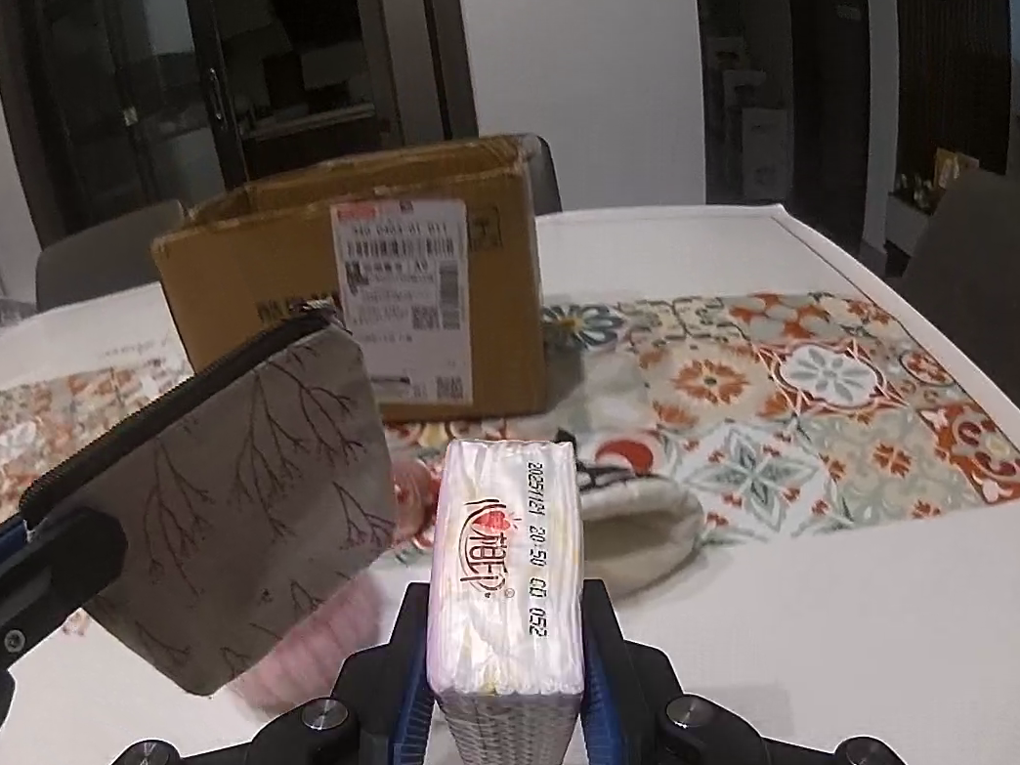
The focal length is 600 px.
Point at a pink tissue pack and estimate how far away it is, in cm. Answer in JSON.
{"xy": [507, 589], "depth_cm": 9.5}
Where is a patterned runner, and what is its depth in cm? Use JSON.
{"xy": [818, 394], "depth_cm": 36.2}
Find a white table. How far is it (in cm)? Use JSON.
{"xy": [935, 648], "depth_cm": 20.1}
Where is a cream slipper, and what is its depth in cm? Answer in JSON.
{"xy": [642, 540], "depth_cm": 25.7}
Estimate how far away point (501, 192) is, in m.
0.291
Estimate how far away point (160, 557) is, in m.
0.130
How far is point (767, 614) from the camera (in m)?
0.237
